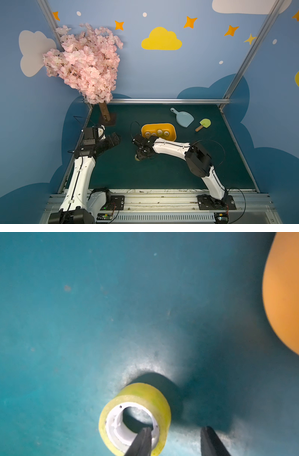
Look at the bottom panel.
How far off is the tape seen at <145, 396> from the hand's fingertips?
3cm
